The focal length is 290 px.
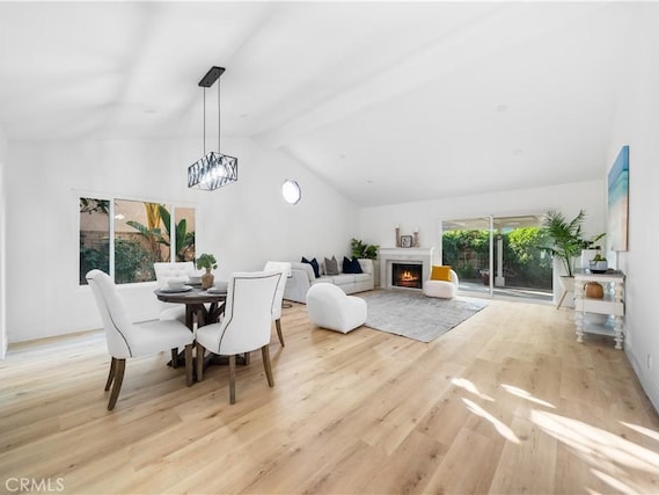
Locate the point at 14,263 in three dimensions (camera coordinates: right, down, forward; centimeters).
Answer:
(-384, 20, 348)

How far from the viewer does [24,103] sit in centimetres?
249

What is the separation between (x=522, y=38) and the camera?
2.78 meters

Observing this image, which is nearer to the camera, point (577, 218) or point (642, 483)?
point (642, 483)

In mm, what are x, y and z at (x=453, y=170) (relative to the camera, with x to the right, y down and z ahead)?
(2544, -1576, 5992)

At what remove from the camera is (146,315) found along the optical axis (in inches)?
175

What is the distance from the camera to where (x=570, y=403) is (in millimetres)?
2176

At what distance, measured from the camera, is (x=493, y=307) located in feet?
18.0

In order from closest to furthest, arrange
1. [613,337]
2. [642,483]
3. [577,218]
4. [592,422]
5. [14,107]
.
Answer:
[642,483], [592,422], [14,107], [613,337], [577,218]

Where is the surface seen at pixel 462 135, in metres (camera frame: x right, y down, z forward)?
(2.22, -1.88, 4.87)

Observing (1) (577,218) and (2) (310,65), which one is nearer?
(2) (310,65)

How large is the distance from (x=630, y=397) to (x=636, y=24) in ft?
10.8

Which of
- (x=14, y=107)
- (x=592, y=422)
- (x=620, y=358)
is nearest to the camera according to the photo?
(x=592, y=422)

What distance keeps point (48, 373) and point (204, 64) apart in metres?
3.17

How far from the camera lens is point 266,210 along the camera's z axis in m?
6.34

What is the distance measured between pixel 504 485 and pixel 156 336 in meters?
2.41

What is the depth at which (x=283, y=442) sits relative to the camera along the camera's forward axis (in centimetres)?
174

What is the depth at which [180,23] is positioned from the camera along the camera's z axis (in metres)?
1.99

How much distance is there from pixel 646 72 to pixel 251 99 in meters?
3.91

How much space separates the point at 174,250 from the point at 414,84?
14.5 feet

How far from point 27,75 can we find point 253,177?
13.3 feet

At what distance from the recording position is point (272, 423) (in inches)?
76.0

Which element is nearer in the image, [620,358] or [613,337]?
[620,358]
